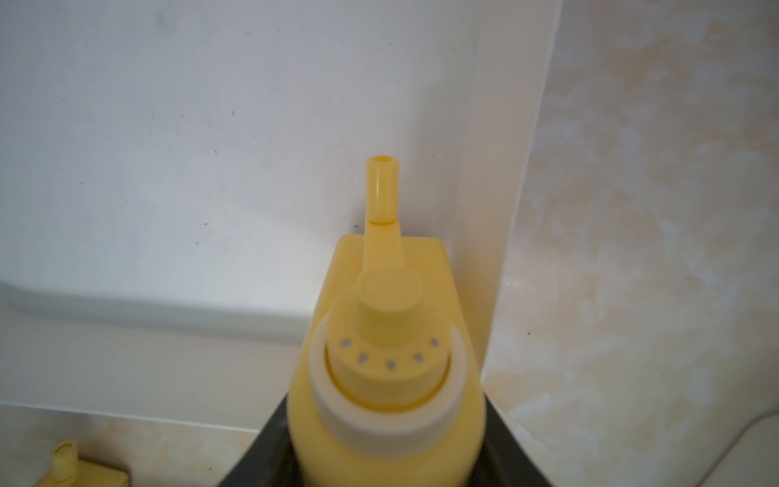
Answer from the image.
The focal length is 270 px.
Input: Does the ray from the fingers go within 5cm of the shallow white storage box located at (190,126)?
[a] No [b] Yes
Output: a
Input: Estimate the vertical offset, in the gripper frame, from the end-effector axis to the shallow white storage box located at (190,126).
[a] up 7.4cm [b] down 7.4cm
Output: a
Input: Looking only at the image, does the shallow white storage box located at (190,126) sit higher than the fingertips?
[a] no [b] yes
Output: b
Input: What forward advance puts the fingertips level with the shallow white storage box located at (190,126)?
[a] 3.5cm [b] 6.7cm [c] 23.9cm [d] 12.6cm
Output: b
